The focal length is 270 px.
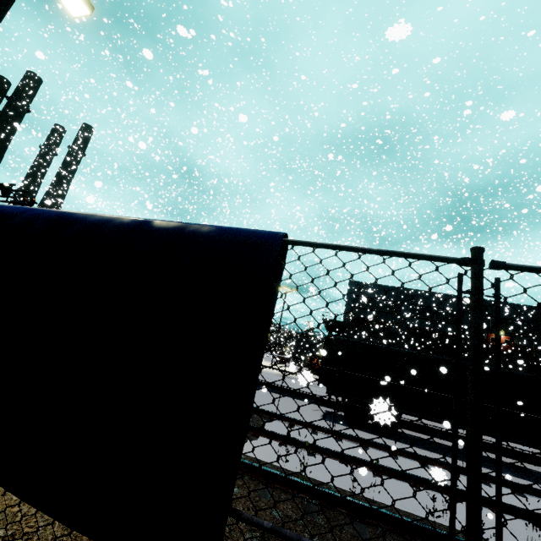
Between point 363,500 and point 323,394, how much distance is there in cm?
1353

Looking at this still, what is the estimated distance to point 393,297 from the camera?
41250 millimetres

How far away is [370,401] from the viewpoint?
41.1ft

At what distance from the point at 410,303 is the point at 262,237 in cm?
4426

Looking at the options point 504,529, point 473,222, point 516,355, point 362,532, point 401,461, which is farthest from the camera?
point 516,355

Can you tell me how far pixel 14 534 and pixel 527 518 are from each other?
8664mm

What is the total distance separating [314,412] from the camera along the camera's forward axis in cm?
1408

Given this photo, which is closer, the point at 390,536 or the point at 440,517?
the point at 390,536

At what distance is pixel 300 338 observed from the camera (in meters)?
50.2

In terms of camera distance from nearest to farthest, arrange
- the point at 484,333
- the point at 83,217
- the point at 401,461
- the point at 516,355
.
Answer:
the point at 83,217, the point at 401,461, the point at 516,355, the point at 484,333

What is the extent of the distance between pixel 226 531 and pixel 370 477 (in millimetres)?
4083

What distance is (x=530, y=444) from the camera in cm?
1062

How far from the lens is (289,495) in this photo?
14.7 ft

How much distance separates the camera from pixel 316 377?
101 feet

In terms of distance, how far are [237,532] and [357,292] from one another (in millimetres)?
41809

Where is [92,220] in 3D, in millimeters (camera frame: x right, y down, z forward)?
(-1478, -418, 2246)

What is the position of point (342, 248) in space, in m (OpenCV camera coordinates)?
(0.47, -0.14, 1.75)

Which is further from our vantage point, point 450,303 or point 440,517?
point 450,303

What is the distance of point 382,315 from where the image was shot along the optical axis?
40.8 metres

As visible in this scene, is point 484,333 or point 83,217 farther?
point 484,333

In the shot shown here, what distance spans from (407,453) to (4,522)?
896cm

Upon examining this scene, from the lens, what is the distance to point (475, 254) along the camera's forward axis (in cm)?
155

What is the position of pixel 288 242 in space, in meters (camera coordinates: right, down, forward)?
(0.12, -0.19, 1.85)
